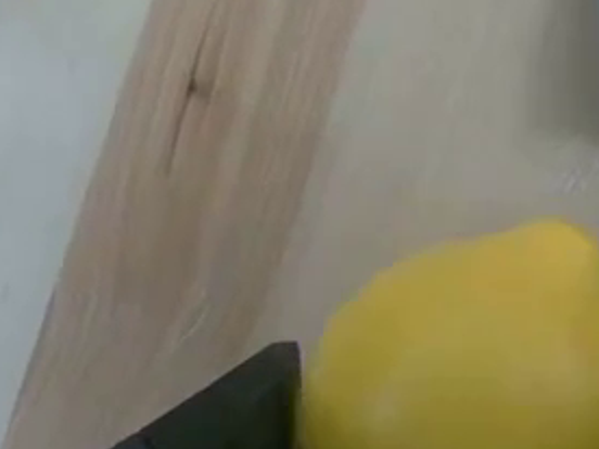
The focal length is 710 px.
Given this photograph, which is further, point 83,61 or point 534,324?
point 83,61

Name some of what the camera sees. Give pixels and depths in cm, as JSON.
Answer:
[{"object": "yellow lemon", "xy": [456, 402], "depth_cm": 7.3}]

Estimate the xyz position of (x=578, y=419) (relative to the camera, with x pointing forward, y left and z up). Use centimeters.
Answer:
(7.3, -3.0, -2.1)

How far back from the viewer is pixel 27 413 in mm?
137

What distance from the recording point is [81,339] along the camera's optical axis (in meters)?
0.135

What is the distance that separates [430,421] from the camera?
0.242 feet

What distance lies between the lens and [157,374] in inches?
5.13

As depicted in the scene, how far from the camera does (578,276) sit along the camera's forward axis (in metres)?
0.080

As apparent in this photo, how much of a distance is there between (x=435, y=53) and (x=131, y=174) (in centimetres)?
5.9

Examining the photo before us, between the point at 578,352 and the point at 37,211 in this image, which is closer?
the point at 578,352

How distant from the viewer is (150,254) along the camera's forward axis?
13.2cm

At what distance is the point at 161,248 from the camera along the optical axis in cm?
13.2

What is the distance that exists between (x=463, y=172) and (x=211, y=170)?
0.148ft

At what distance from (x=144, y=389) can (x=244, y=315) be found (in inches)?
0.91

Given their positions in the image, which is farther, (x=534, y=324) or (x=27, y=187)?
(x=27, y=187)

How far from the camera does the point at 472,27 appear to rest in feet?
0.390

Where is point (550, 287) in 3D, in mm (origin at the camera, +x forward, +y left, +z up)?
(78, -29, -7)

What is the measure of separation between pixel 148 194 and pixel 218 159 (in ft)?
0.048
